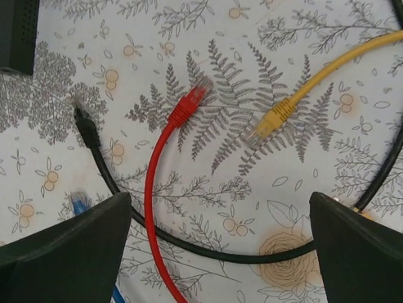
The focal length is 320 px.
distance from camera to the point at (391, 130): 21.8 cm
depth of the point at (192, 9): 25.2 cm
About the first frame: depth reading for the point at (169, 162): 25.0 cm
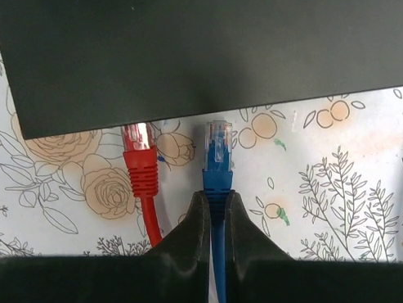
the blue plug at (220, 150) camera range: 14.0 cm
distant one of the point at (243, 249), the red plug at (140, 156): the red plug at (140, 156)
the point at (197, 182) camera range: 15.9 cm
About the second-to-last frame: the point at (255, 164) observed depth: 23.6 cm
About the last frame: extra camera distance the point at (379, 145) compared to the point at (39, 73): 2.3 cm
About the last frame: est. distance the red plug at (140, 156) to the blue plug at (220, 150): 3.5 cm
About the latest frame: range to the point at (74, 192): 16.3 cm
